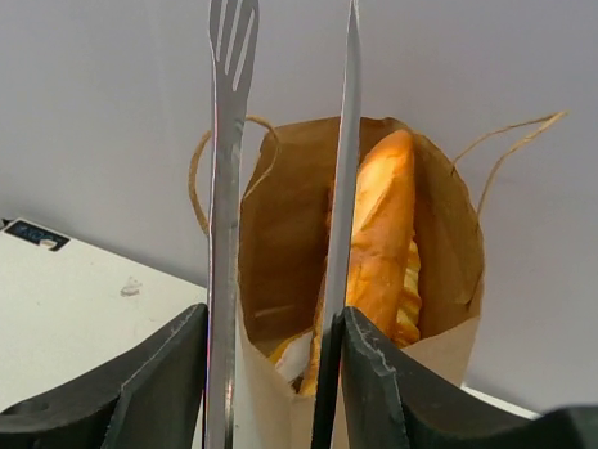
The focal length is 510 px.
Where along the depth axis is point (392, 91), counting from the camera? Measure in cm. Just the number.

45.4

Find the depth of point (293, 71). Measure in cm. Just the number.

48.3

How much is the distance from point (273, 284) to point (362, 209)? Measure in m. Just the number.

0.180

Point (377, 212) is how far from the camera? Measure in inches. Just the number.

16.3

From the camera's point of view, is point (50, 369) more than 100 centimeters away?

no

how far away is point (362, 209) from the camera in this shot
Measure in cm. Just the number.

41.9

